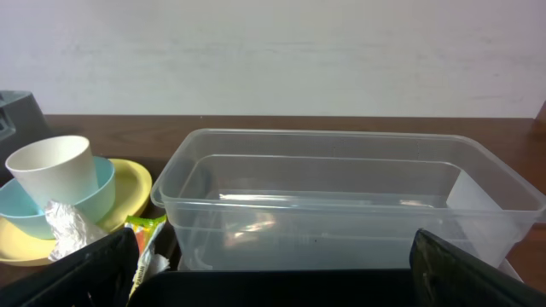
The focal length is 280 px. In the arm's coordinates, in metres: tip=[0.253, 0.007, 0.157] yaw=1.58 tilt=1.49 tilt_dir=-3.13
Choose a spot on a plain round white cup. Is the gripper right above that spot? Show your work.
Plain round white cup: pixel (57, 170)
Where the gripper would land: below the picture
Offset right in the picture: about -0.222 m
Offset up in the picture: about 0.170 m
Picture right, in the arm's axes = (cos(yaw), sin(yaw)) = (cos(1.58), sin(1.58)) = (-0.009, 1.000)
Picture up, in the arm's axes = (-sin(yaw), cos(yaw)) = (-1.000, -0.009)
Move = offset right * picture right + offset up * picture up = -0.222 * (-0.009, 1.000) + 0.170 * (-1.000, -0.009) = (-0.168, -0.224) m
Target = tip + move = (0.253, 0.007) + (-0.168, -0.224) = (0.085, -0.217) m
Distance to move = sqrt((-0.168)^2 + (-0.224)^2) = 0.280 m
Lined up (within 0.02 m)? 0.280 >= 0.02, so no
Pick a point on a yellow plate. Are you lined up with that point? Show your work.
Yellow plate: pixel (26, 251)
Where the gripper would land: below the picture
Offset right in the picture: about -0.267 m
Offset up in the picture: about 0.136 m
Picture right, in the arm's axes = (cos(yaw), sin(yaw)) = (cos(1.58), sin(1.58)) = (-0.009, 1.000)
Picture up, in the arm's axes = (-sin(yaw), cos(yaw)) = (-1.000, -0.009)
Move = offset right * picture right + offset up * picture up = -0.267 * (-0.009, 1.000) + 0.136 * (-1.000, -0.009) = (-0.134, -0.268) m
Target = tip + move = (0.253, 0.007) + (-0.134, -0.268) = (0.119, -0.261) m
Distance to move = sqrt((-0.134)^2 + (-0.268)^2) = 0.300 m
Lined up (within 0.02 m)? 0.300 >= 0.02, so no
